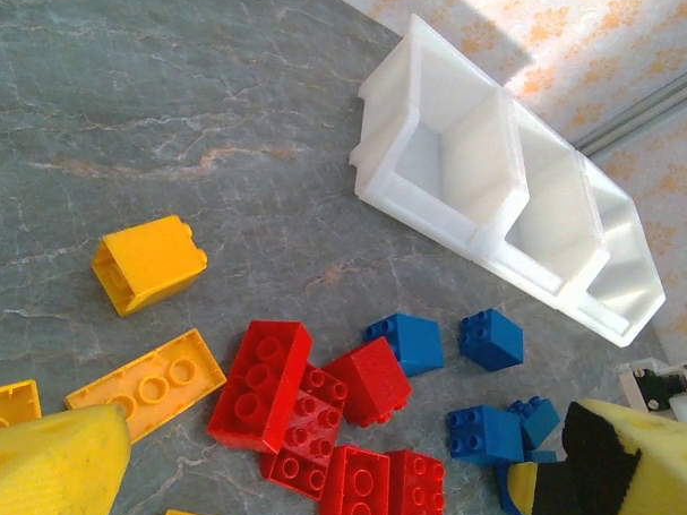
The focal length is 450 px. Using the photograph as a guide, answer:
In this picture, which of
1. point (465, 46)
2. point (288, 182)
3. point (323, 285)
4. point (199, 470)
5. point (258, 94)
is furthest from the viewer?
point (465, 46)

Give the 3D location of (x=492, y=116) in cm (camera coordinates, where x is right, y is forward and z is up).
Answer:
(14.2, 42.5, 13.5)

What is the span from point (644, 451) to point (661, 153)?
2.705 ft

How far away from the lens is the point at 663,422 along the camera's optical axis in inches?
3.06

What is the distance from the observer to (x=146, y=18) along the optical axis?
0.31 m

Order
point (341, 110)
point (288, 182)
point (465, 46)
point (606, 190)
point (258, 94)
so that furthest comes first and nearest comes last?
1. point (465, 46)
2. point (606, 190)
3. point (341, 110)
4. point (258, 94)
5. point (288, 182)

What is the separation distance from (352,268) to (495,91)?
0.802 feet

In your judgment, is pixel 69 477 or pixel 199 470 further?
pixel 199 470

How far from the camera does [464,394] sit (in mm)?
342

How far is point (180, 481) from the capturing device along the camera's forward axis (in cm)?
20.4

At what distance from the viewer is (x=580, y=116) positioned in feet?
2.47

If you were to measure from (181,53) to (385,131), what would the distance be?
0.16m

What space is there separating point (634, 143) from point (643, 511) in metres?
0.85

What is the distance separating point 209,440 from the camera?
219 millimetres

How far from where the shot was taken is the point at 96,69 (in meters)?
0.27

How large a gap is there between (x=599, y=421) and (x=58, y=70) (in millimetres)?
306

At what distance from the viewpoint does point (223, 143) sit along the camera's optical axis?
0.997ft

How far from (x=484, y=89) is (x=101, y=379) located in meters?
0.41

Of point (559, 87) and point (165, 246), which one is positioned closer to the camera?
point (165, 246)

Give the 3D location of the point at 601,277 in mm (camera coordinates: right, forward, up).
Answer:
(302, 522, -24)

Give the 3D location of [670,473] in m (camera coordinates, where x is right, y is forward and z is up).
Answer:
(0.046, 0.063, -0.031)

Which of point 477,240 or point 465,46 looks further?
point 465,46

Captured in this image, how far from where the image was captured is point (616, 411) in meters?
0.08
